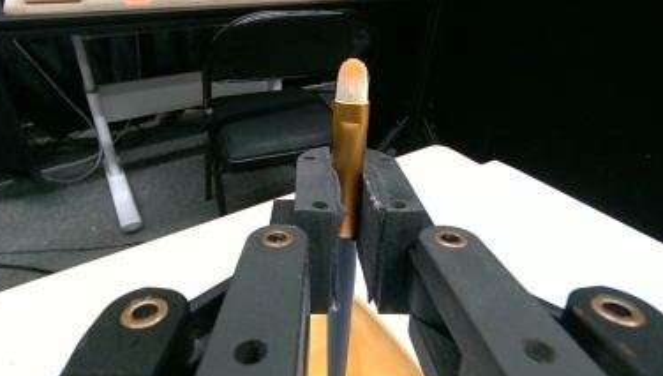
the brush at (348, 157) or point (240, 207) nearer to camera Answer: The brush at (348, 157) is the nearer one.
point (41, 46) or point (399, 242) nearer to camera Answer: Point (399, 242) is the nearer one.
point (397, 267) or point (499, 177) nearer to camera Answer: Point (397, 267) is the nearer one.
